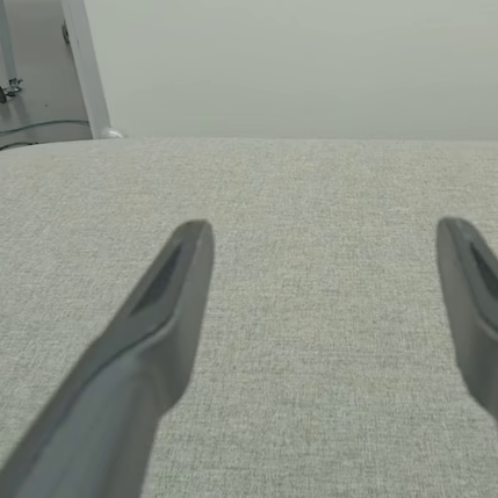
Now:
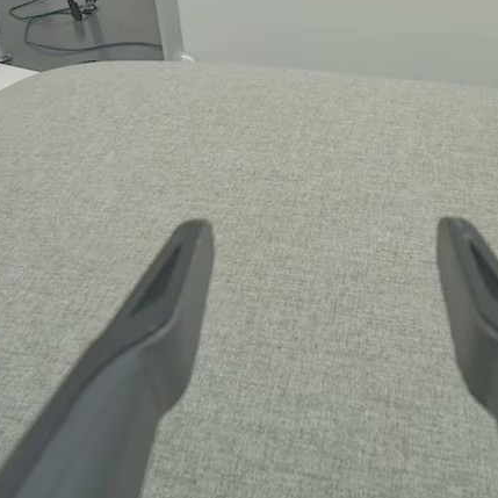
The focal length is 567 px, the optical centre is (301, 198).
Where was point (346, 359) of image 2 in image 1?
[259, 374]
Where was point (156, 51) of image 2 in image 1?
[83, 128]
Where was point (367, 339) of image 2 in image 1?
[275, 357]
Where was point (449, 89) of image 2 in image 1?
[344, 145]
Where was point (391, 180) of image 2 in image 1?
[294, 226]
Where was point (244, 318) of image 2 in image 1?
hidden
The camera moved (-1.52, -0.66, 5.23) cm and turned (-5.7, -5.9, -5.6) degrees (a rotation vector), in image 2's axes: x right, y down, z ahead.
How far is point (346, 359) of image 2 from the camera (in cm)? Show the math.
In image 1: (259, 374)
Lens distortion: small
Without the rotation = (259, 374) rotated by (5.7, 5.9, 5.6) degrees = (304, 311)
Parallax in y = 311 - 359 = -48 px
Pixels from centre = 311 - 198 = 113 px
Depth = (focal length × move down - pixels from centre × move ahead) / parallax = (567 × (-0.66) - 113 × 5.23) / (-48) = (-374.22 - 590.99) / (-48) = -965.21 / (-48) = 20.1 cm
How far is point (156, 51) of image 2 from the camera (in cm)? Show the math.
In image 1: (83, 128)
Lens distortion: small
Without the rotation = (83, 128) rotated by (5.7, 5.9, 5.6) degrees = (155, 55)
Parallax in y = 55 - 51 = 4 px, too small to triangulate
Depth by eye ≈ 136.4 cm
